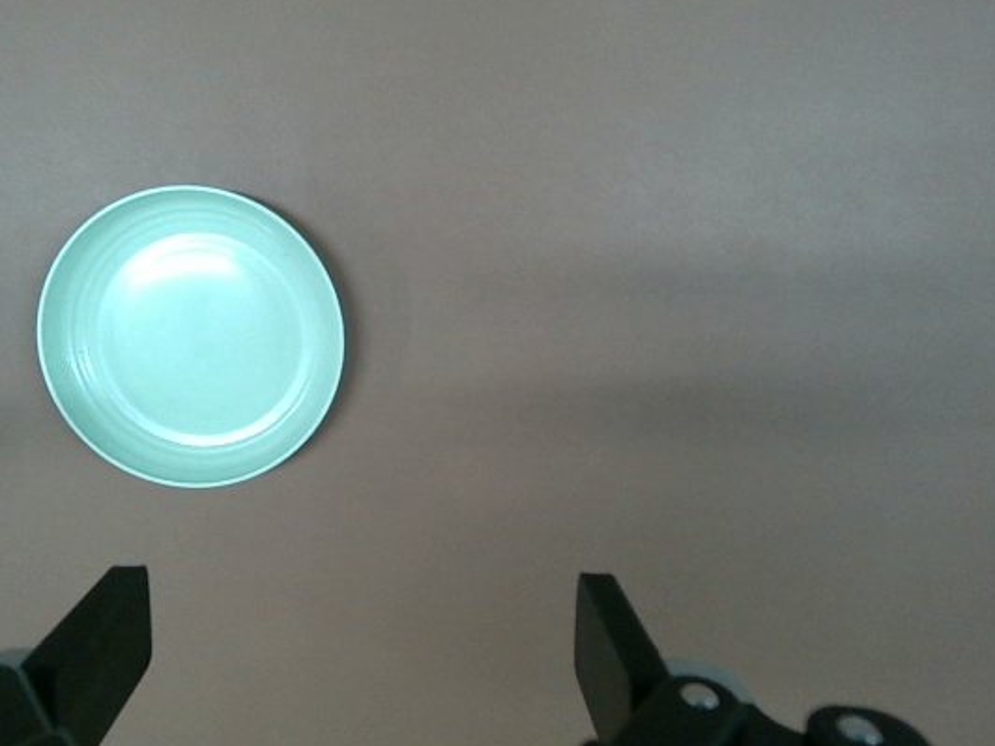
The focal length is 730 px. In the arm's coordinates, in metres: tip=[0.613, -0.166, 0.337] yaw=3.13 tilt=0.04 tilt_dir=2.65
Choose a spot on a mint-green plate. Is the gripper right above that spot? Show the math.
Mint-green plate: at (193, 341)
Going straight down, the gripper lands at: (378, 377)
Error right in the image ≈ -0.123 m
Error up in the image ≈ 0.029 m
Image right, in the arm's axes = (cos(yaw), sin(yaw)) = (cos(3.13), sin(3.13)) = (-1.000, 0.012)
Image up, in the arm's axes = (-sin(yaw), cos(yaw)) = (-0.012, -1.000)
Move = error right * image right + error up * image up = -0.123 * (-1.000, 0.012) + 0.029 * (-0.012, -1.000) = (0.123, -0.030) m
New position = tip + move = (0.613, -0.166) + (0.123, -0.030) = (0.736, -0.196) m
Distance to move = sqrt(0.123^2 + (-0.030)^2) = 0.127 m
Lined up (within 0.02 m)? 0.127 >= 0.02, so no
